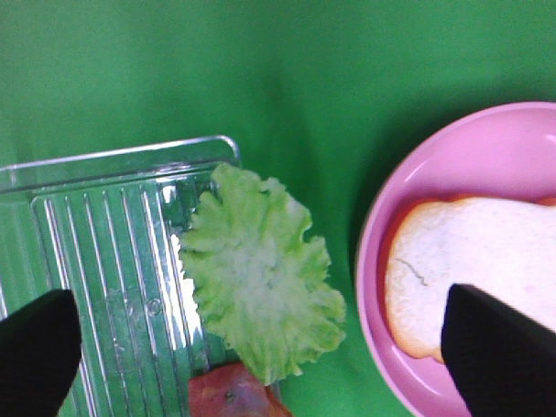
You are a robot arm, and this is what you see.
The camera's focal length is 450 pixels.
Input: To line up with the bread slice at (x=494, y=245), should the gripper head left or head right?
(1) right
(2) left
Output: 1
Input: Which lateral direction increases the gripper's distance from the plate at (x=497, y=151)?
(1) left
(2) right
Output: 1
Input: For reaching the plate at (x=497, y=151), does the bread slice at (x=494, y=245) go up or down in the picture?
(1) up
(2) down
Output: 1
